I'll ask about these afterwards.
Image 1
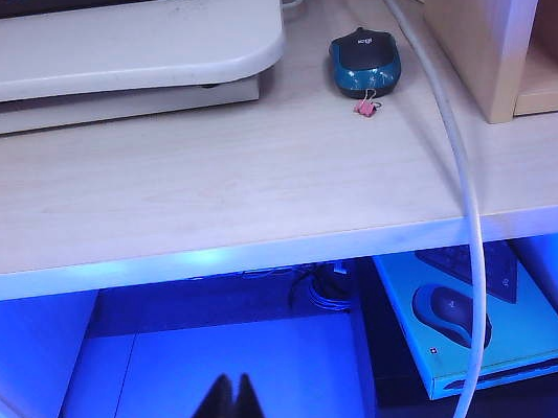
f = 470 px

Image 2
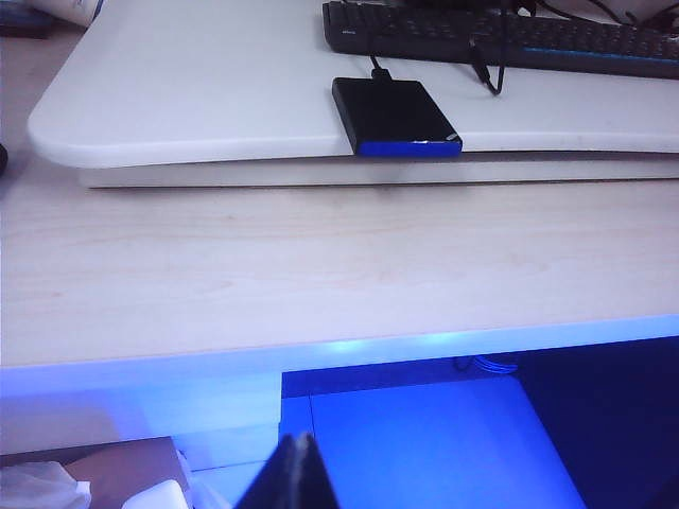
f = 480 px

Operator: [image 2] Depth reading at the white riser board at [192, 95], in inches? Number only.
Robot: 15.3
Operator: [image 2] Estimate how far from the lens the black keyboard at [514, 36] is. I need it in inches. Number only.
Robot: 21.4
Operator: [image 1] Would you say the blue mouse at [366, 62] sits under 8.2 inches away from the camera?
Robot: Nope.
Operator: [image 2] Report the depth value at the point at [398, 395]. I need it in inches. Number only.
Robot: 44.3
